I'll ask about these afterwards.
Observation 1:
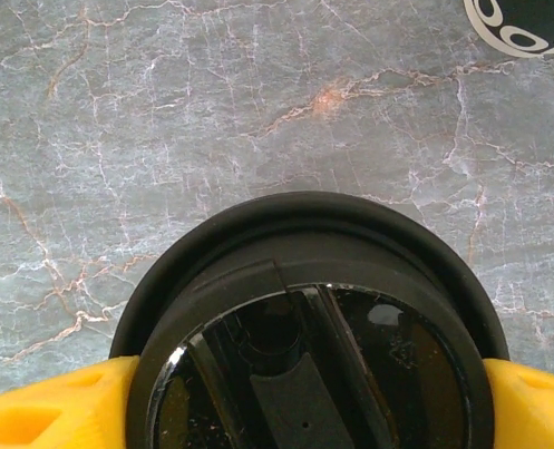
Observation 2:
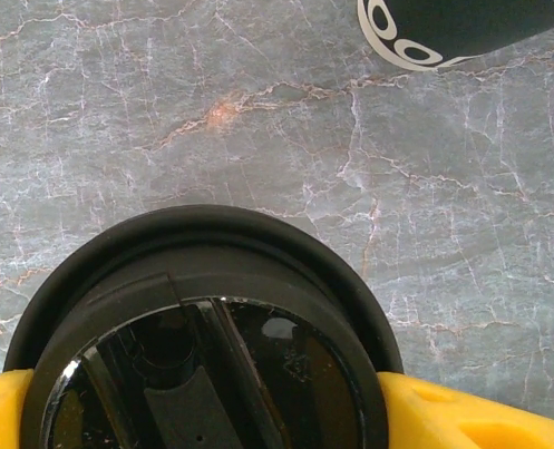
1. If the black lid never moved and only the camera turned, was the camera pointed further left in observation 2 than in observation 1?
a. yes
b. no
b
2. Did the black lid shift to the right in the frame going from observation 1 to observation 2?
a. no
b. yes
a
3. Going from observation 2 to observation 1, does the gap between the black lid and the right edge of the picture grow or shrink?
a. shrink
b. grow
a
